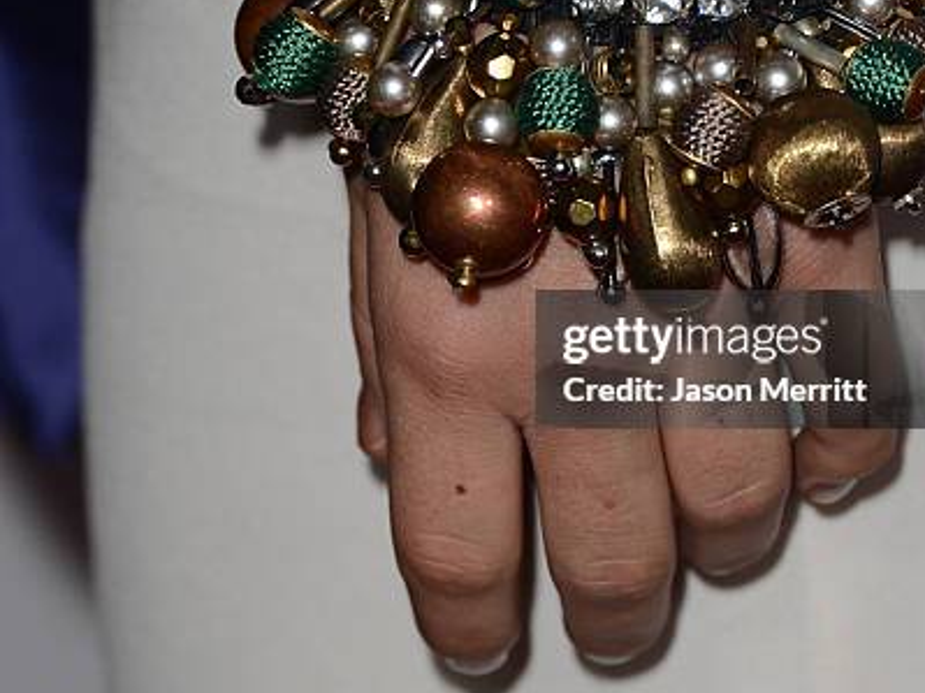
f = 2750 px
What's the distance to the copper colored bead seen at (478,212) from the camera position? Roughly is fine.
39 centimeters
Give me the range from the camera to the teardrop shaped charm seen at (427,133). Roughly is fine.
41 centimeters
the depth at the beaded bracelet? Roughly is fine.
41 centimeters
